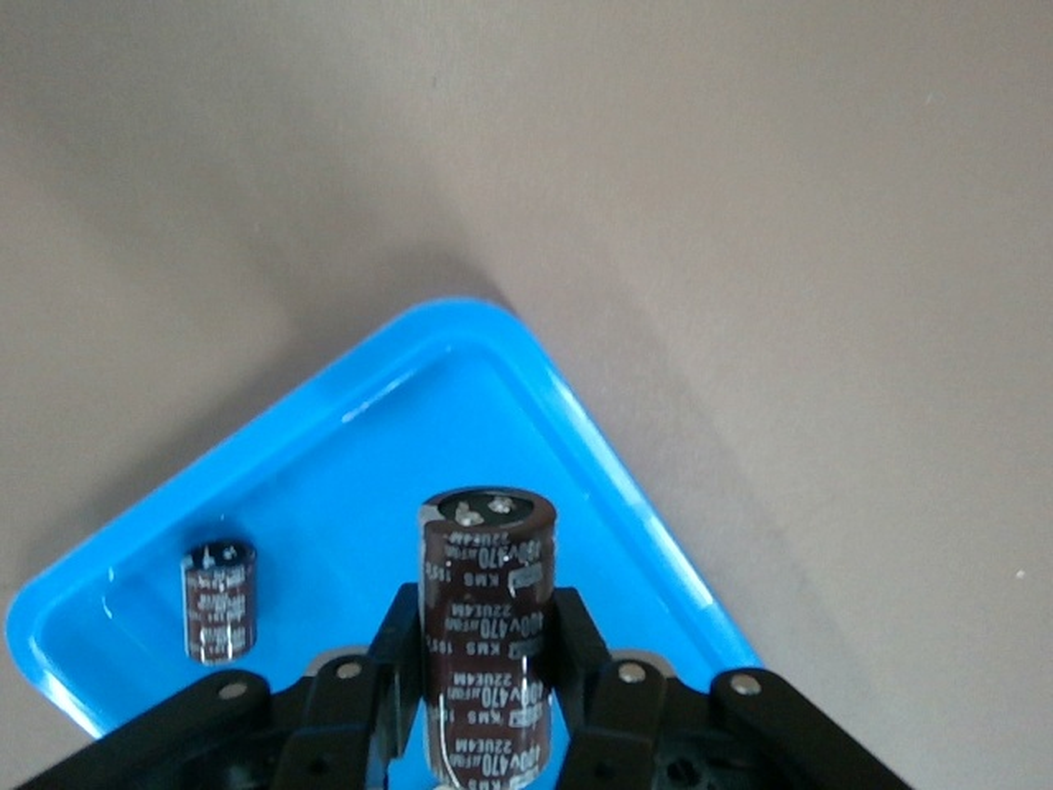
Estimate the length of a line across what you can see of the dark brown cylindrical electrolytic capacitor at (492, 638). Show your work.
Physical size ≈ 2.6 cm
Opposite edges: (422, 637), (547, 640)
Apparent size = √((547 − 422)² + (640 − 637)²) = 125 px
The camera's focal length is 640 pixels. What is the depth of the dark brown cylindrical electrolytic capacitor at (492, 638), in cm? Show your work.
Depth = focal length × physical size / apparent size = 640 × 2.6 / 125 = 13.3 cm
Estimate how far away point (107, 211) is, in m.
0.247
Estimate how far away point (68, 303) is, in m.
0.257
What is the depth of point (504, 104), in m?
0.243
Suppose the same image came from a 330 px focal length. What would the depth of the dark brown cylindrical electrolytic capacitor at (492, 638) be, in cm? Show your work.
Depth = focal length × physical size / apparent size = 330 × 2.6 / 125 = 6.9 cm
